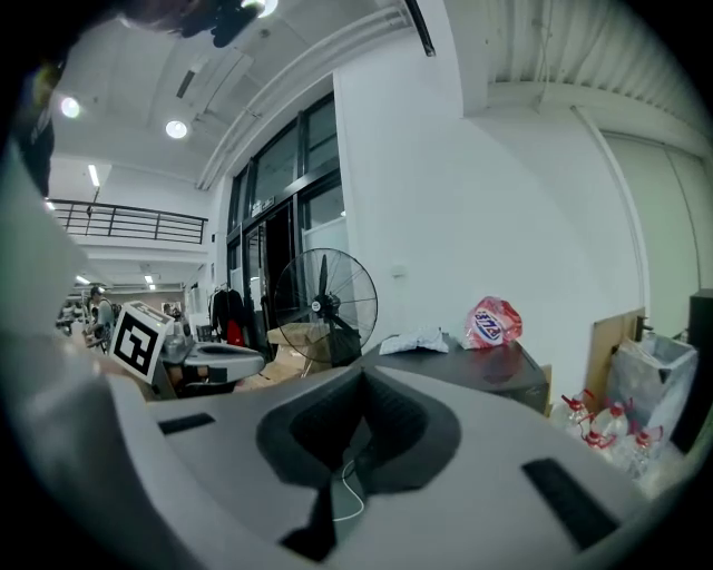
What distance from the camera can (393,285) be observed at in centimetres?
122.4

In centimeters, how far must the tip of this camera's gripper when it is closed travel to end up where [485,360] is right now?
54.7

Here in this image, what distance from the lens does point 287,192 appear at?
7.189 feet

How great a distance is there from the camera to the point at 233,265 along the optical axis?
3405 millimetres

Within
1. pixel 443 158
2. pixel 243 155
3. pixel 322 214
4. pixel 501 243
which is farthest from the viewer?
pixel 243 155

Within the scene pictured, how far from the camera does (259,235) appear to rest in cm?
255.9

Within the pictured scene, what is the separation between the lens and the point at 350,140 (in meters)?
1.402

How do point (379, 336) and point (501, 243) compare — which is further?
point (379, 336)

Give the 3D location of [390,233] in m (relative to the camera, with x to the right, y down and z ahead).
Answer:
(0.215, -0.385, 1.230)

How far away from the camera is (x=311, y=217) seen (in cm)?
220.5

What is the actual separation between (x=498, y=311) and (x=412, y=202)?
95.1 cm

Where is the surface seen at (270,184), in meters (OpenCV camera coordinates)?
(-1.797, -1.957, 2.765)

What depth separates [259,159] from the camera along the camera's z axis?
3147 millimetres

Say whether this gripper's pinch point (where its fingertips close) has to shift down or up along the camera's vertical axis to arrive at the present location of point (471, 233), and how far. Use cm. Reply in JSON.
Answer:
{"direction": "up", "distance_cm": 38.5}

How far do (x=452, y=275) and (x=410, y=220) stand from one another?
19.26 inches

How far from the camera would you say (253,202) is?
10.060 feet

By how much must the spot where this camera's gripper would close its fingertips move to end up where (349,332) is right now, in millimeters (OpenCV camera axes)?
(-78, 269, 985)

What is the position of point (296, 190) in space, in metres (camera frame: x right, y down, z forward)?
(-0.914, -1.310, 2.095)

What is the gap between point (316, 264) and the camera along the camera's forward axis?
1159mm

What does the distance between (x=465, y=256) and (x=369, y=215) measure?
0.792m

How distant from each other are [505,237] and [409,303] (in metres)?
0.780

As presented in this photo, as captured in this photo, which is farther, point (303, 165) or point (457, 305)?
point (303, 165)

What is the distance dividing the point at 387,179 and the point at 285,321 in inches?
54.01

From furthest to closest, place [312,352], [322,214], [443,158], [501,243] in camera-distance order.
[322,214] → [312,352] → [443,158] → [501,243]

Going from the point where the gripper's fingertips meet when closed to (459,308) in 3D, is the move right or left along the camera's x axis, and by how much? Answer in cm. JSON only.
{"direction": "right", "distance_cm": 64.2}

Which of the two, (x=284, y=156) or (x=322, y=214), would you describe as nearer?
(x=322, y=214)

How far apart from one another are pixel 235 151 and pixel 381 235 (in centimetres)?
473.4
